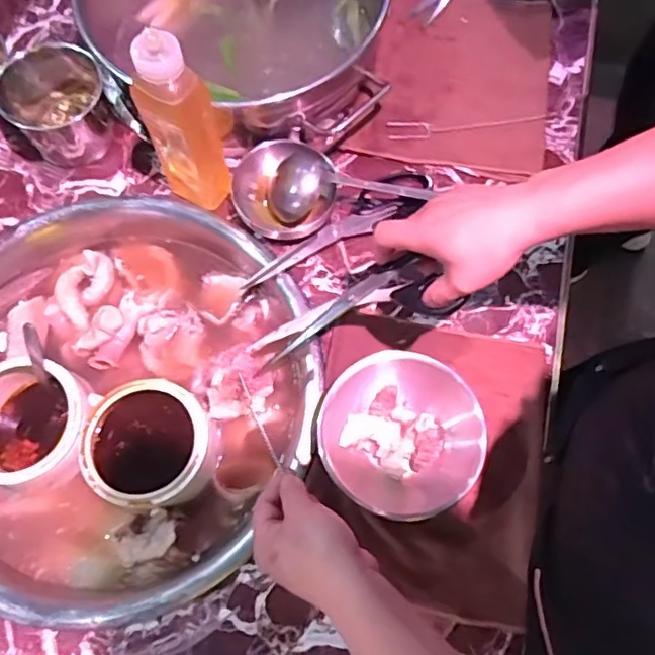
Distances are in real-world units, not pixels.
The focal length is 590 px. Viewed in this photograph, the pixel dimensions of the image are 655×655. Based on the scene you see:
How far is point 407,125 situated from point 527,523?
18.23 inches

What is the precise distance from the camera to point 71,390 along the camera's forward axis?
59.7cm

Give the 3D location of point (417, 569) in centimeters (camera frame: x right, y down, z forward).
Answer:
(8.4, 22.4, 54.6)

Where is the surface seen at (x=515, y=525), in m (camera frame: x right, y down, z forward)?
(0.176, 0.185, 0.554)

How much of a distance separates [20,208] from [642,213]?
64.1 centimetres

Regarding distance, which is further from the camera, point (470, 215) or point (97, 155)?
point (97, 155)

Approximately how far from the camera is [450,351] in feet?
2.024

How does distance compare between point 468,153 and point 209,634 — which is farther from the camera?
point 468,153

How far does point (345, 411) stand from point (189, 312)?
21.8cm

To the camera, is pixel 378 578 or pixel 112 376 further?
pixel 112 376

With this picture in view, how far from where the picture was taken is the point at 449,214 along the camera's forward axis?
0.469 meters

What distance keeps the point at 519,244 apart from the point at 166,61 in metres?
0.334

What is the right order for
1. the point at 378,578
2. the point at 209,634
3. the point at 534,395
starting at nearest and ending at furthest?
the point at 378,578 → the point at 209,634 → the point at 534,395

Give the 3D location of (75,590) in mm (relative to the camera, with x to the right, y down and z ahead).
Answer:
(-245, 256, 574)

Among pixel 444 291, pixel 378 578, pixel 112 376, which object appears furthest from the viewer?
pixel 112 376

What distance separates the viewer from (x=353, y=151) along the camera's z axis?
704 millimetres

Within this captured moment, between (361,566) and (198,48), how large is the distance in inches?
25.40

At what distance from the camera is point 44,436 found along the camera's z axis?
0.646 m

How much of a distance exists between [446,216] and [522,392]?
9.14 inches

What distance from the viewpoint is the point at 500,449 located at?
0.587m

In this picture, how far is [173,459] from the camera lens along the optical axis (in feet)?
2.029

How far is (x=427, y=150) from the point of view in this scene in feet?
2.310

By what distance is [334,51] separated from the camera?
2.537 feet
